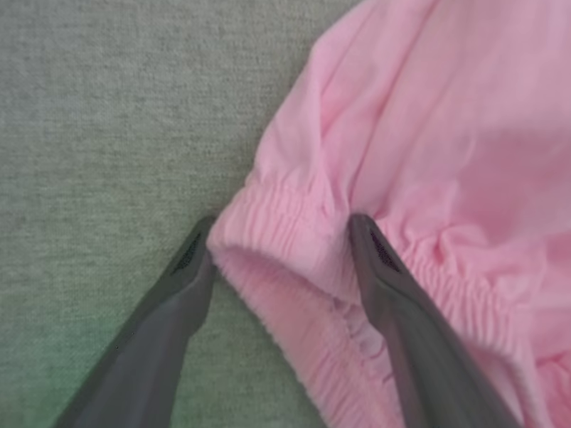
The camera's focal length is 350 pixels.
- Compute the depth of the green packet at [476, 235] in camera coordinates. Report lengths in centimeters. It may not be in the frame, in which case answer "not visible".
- not visible
- Looking at this photo, what's the depth of the surface at [312, 244], in centimeters?
- About 8.9 cm.
- How far does the gathered waistband at [273, 201] sit from the surface at [58, 57], in centimeters? It may not be in the frame, in which case answer "not visible".
- About 6.8 cm.
